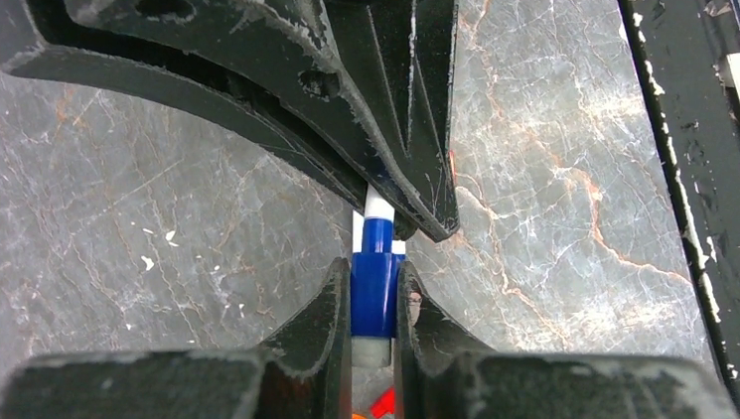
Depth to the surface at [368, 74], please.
11.5 centimetres
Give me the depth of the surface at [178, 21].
6.6 centimetres
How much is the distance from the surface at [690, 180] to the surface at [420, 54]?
22.5 centimetres
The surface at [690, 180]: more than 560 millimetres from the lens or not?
no
